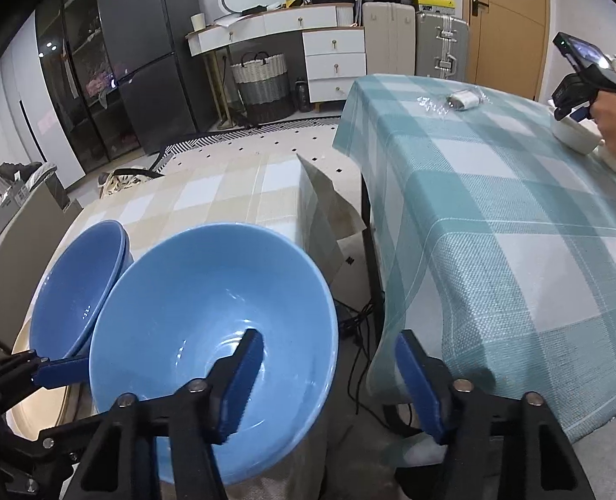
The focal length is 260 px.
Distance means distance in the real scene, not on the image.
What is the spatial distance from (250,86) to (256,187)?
1.34m

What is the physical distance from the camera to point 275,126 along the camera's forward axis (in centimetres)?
143.4

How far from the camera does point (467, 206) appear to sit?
6.56 inches

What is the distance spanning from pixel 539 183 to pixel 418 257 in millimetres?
167

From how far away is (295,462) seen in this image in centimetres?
14.7

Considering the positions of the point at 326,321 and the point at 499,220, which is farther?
the point at 499,220

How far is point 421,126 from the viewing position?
0.27 m

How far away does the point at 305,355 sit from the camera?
14.8 cm

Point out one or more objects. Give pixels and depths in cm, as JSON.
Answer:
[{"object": "lighter bowl", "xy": [214, 341], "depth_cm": 19.1}]

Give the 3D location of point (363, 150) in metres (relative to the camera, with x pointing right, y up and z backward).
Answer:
(0.106, 0.198, -0.480)

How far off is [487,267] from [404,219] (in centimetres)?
11.0

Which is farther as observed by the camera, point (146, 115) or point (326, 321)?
point (146, 115)

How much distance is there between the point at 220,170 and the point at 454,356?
0.43m

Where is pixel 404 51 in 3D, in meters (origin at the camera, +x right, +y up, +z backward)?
(0.515, 1.157, -1.095)

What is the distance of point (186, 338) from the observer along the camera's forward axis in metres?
0.19

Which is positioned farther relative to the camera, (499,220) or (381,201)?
(381,201)

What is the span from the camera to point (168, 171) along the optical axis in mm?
1284

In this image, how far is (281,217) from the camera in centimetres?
31.0
